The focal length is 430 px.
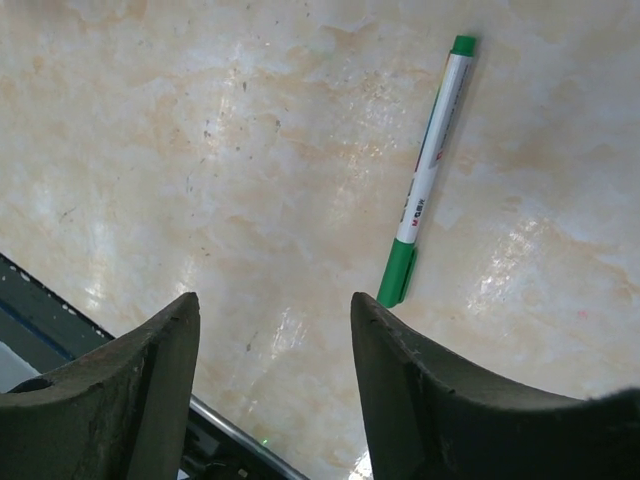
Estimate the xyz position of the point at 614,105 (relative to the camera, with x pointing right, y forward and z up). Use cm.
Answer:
(12.1, 18.7, 5.5)

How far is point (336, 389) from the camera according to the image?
29.7 centimetres

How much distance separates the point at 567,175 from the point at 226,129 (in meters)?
0.183

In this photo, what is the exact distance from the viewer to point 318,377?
30.0cm

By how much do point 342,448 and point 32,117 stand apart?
0.352 m

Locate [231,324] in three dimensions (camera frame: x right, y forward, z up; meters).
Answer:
(-0.066, 0.317, -0.063)

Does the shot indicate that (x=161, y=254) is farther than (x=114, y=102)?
Yes

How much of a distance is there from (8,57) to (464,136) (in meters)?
0.342

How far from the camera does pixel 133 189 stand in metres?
0.310

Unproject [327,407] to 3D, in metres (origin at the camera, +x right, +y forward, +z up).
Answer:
(0.005, 0.307, -0.119)

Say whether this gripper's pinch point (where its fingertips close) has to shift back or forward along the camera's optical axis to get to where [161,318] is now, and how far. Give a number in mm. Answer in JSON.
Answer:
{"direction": "back", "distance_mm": 39}

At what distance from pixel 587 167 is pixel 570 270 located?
0.049 metres

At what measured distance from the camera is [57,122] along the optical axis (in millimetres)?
320

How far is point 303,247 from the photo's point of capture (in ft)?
0.882

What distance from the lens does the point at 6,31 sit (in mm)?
309

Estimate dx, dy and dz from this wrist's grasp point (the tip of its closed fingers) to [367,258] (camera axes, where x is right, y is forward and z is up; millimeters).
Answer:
(42, 107, 11)

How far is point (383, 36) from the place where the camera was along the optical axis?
21.1 centimetres

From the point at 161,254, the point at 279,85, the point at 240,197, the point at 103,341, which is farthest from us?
the point at 103,341

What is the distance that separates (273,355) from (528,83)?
0.747ft

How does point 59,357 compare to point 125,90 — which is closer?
point 125,90

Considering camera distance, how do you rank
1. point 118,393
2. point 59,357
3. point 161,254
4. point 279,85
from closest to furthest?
point 118,393
point 279,85
point 161,254
point 59,357

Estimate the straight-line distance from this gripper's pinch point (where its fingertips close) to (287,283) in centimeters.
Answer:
13.6

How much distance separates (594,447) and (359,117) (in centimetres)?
20.6

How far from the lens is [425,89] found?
212 millimetres

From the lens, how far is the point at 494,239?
22.3cm

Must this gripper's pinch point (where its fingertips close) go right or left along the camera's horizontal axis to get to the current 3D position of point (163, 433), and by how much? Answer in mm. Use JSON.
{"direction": "left", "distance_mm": 21}

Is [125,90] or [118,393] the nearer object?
[118,393]
